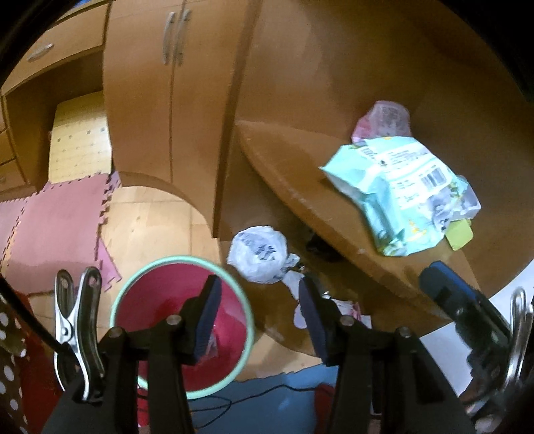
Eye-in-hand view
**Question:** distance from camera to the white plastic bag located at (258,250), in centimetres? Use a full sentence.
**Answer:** The distance between the lens and the white plastic bag located at (258,250) is 50 cm.

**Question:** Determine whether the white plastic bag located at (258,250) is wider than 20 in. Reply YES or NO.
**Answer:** NO

